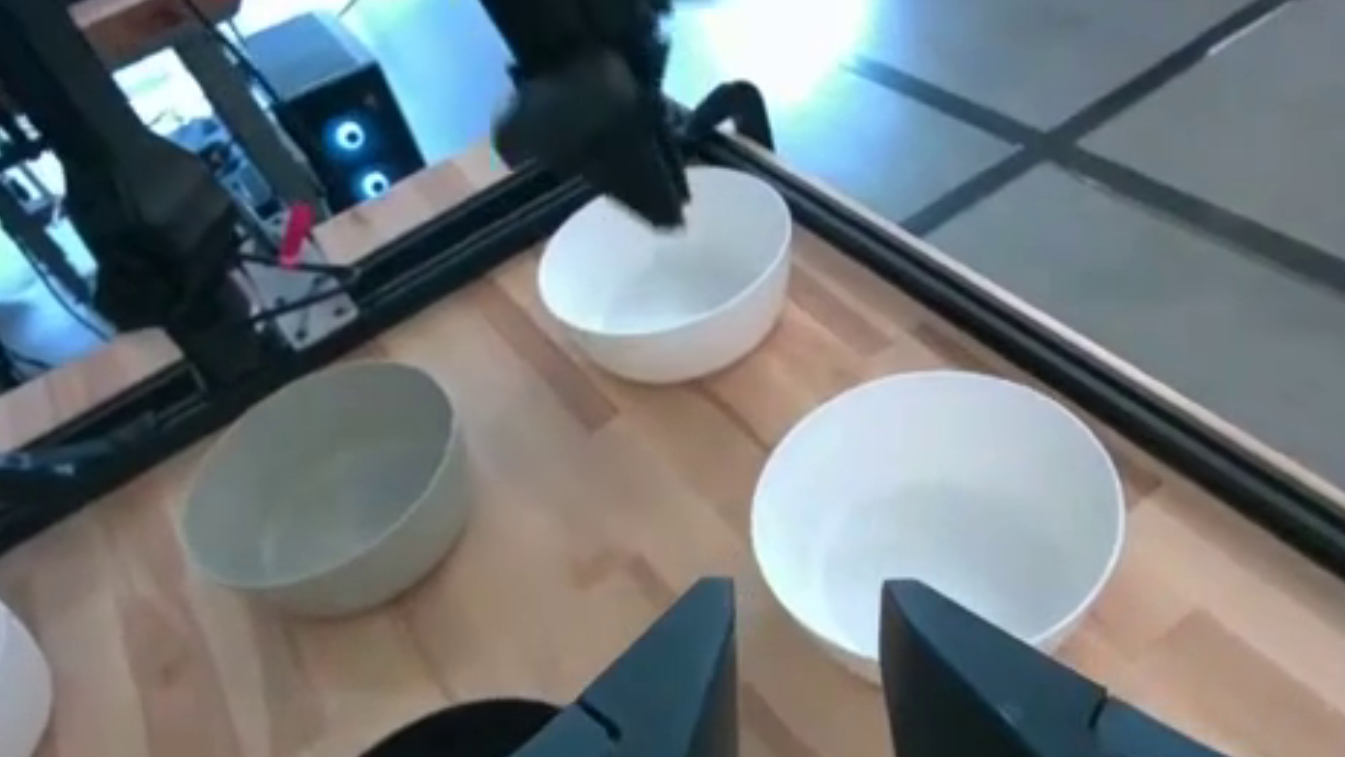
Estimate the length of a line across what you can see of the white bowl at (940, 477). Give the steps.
Actual size ≈ 16.0 cm
Edge pixels: (755, 552), (1120, 485)
Apparent size = √((1120 - 755)² + (552 - 485)²) = 371 px
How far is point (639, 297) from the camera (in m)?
0.643
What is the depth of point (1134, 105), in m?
2.191
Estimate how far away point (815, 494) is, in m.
0.464
